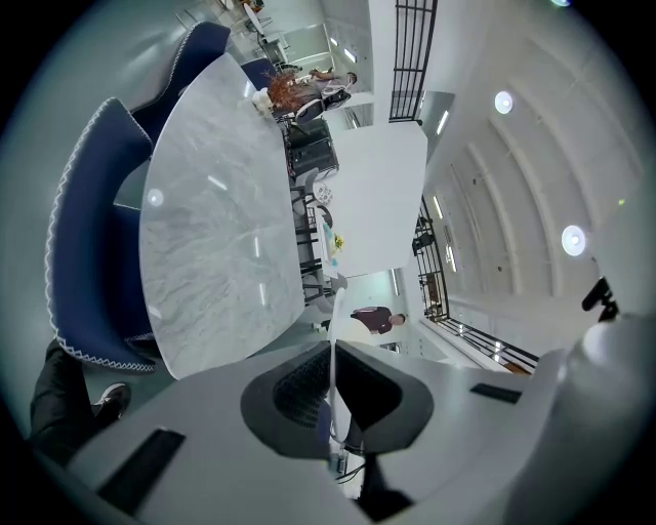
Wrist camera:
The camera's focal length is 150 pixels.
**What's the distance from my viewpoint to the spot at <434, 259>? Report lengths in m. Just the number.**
4.64

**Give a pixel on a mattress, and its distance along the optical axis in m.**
not visible

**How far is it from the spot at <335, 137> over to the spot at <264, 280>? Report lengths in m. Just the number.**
4.46

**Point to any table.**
<220, 227>

